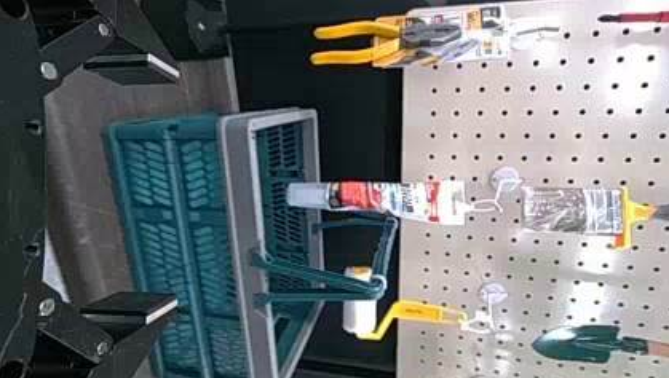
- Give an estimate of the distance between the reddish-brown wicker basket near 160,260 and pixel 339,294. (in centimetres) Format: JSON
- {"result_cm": null}
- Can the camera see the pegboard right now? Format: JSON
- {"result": true}
